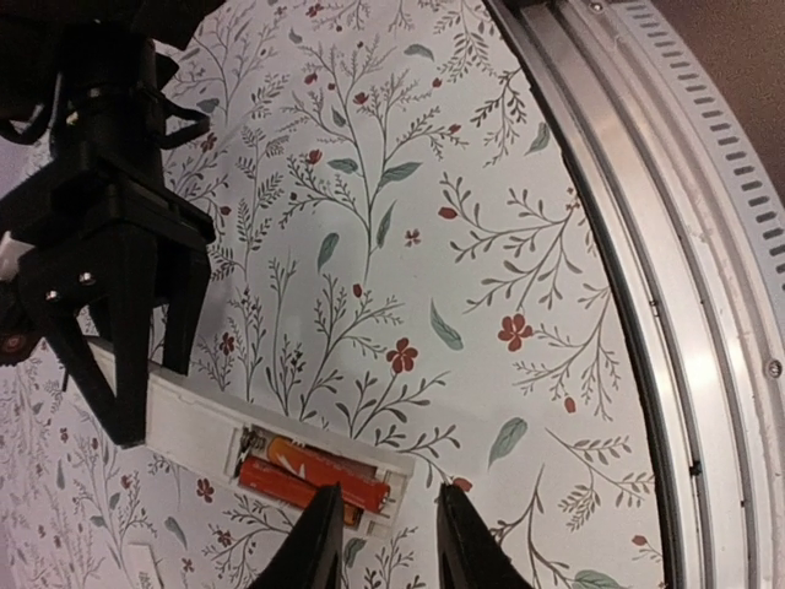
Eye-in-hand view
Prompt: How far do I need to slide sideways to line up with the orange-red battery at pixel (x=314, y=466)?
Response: left 2.5 cm

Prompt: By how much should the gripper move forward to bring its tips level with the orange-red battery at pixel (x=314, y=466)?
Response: 2.9 cm

